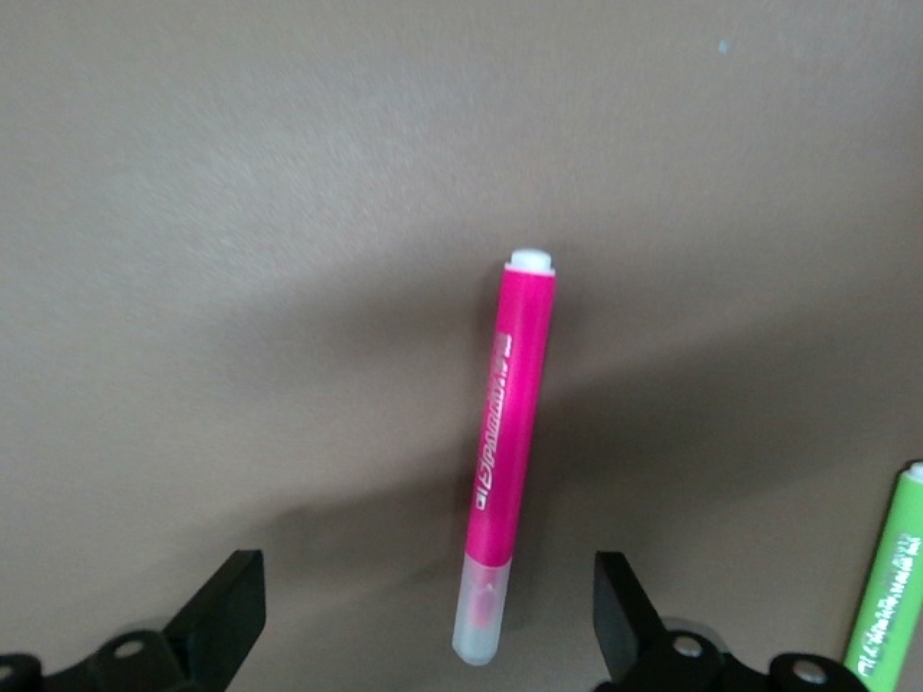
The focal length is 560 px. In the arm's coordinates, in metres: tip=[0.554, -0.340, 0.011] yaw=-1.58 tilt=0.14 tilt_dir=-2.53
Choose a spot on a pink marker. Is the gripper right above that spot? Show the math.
Pink marker: pixel (506, 462)
Where the gripper would land: (429, 529)
Gap right in the image ≈ 0.023 m
Gap up in the image ≈ 0.030 m
Image right, in the arm's axes = (cos(yaw), sin(yaw)) = (cos(-1.58), sin(-1.58)) = (-0.009, -1.000)
Image up, in the arm's axes = (-sin(yaw), cos(yaw)) = (1.000, -0.009)
Move = gap right * image right + gap up * image up = 0.023 * (-0.009, -1.000) + 0.030 * (1.000, -0.009) = (0.030, -0.023) m
Target = tip + move = (0.554, -0.340) + (0.030, -0.023) = (0.584, -0.363) m
Distance to move = sqrt(0.030^2 + (-0.023)^2) = 0.038 m
Lined up (within 0.02 m)? 0.038 >= 0.02, so no
